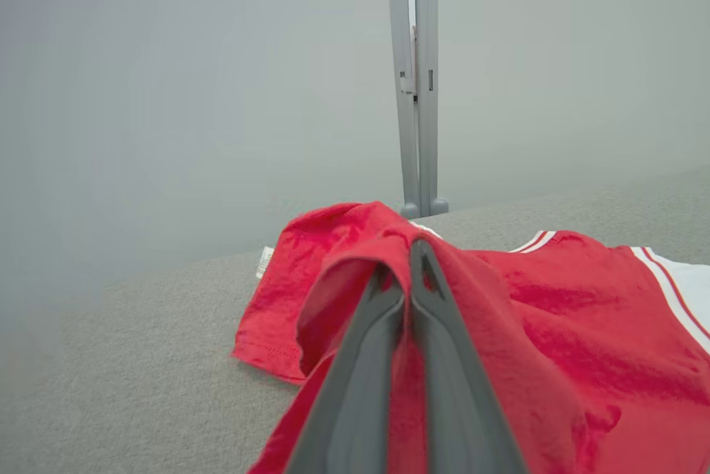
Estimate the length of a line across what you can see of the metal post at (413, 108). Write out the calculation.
Physical size ≈ 7.7 cm
Edges: (397, 109), (438, 107)
Apparent size = √((438 - 397)² + (109 - 107)²) = 41 px
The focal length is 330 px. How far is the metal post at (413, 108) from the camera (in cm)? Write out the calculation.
Depth = focal length · physical size / apparent size = 330 · 7.7 / 41 = 62.0 cm
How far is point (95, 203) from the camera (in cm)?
57.8
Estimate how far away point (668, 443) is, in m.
0.170
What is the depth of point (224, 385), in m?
0.227
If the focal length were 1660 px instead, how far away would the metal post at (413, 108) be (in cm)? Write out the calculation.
Depth = focal length · physical size / apparent size = 1660 · 7.7 / 41 = 311.8 cm
